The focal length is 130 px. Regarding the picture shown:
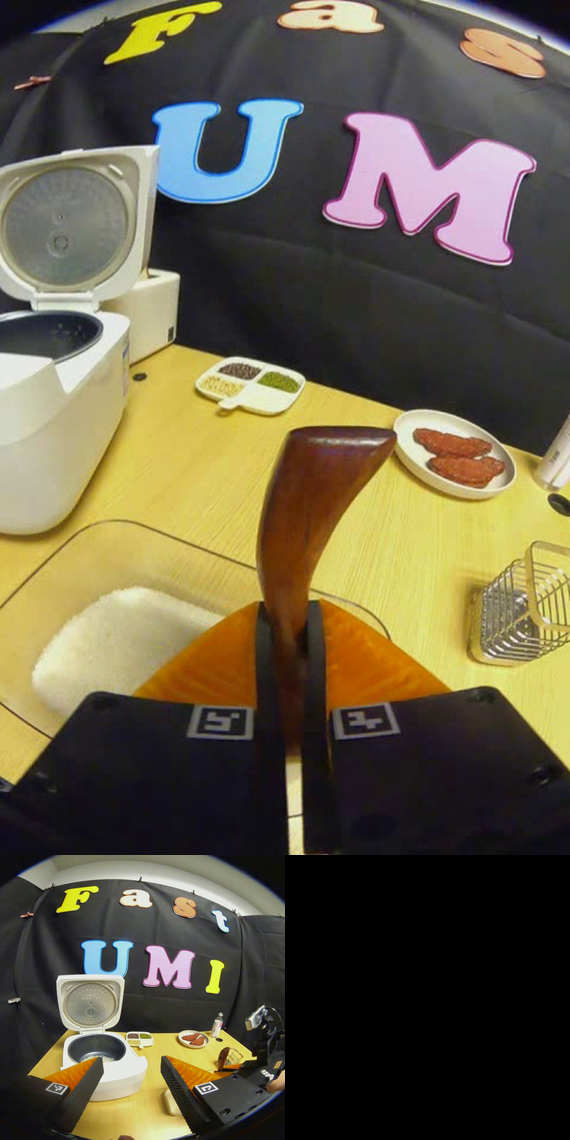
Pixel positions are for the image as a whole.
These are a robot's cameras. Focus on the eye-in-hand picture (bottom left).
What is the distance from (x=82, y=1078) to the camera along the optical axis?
82 millimetres

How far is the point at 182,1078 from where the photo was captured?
0.291 feet

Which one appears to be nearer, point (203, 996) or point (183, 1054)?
point (183, 1054)

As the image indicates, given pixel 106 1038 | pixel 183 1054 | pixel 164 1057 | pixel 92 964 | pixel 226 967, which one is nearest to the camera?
pixel 164 1057

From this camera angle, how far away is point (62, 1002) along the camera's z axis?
38.7cm

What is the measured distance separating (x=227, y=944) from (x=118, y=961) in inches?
37.26

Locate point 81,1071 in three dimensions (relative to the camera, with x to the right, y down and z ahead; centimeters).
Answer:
(-5.8, 8.3, 9.7)

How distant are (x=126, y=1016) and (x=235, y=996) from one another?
104.0 centimetres

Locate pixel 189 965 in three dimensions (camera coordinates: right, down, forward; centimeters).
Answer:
(33.1, -25.2, 84.1)

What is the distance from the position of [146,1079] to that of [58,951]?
3.023ft

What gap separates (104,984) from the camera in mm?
429

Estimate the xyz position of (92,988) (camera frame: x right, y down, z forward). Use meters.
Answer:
(-0.172, -0.036, 0.420)

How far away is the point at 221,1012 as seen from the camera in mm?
1006

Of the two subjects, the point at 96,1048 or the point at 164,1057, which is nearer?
the point at 164,1057

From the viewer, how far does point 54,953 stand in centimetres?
64.5

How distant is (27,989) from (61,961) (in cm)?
36.0

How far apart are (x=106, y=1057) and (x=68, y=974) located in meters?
0.60

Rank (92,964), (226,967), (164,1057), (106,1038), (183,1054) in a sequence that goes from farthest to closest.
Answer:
(226,967) → (92,964) → (183,1054) → (106,1038) → (164,1057)

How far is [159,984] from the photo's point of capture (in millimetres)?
840

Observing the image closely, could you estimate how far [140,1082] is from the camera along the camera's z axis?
292 mm

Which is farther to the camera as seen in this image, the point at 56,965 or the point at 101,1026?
the point at 56,965

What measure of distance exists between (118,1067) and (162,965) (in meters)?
0.71

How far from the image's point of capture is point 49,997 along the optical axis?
2.309 ft
